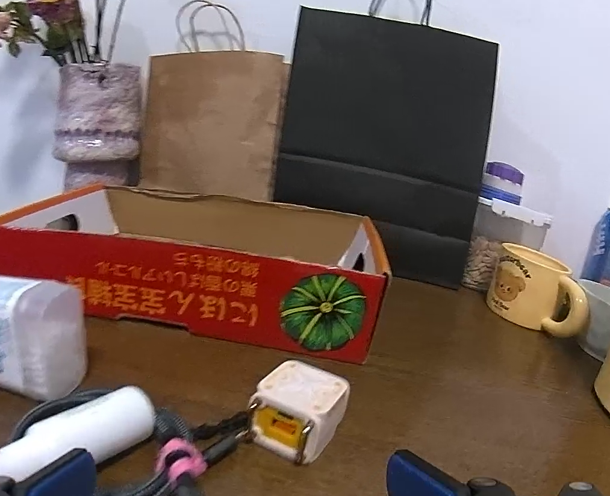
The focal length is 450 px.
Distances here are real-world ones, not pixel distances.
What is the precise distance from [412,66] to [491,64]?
0.333ft

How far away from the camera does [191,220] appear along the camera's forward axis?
1.776ft

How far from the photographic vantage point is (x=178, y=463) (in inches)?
6.66

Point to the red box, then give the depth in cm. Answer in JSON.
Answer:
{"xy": [193, 291], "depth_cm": 31.6}

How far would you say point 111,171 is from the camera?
61.8 centimetres

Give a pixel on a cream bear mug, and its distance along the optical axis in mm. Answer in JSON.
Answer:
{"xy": [533, 289], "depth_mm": 469}

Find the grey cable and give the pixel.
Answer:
(145, 490)

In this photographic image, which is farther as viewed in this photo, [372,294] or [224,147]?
[224,147]

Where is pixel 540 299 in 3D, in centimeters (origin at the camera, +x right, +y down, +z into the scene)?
(27.5, 4.5, 46.7)

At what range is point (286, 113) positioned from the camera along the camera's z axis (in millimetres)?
552

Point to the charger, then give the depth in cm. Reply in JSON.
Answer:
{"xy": [299, 411], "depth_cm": 20.6}

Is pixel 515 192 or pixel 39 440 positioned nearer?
pixel 39 440

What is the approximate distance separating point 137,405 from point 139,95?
56.0 cm

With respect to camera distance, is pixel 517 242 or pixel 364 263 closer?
pixel 364 263

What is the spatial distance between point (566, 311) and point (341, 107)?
0.366m

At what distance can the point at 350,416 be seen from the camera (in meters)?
0.260

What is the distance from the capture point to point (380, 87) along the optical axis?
532 mm

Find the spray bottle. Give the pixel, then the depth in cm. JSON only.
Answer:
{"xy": [85, 434], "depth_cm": 16.1}

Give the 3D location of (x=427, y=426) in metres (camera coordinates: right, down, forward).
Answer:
(0.082, 0.110, 0.263)

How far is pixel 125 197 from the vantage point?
53.6 cm

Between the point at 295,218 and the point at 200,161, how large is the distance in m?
0.185

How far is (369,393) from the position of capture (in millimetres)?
289
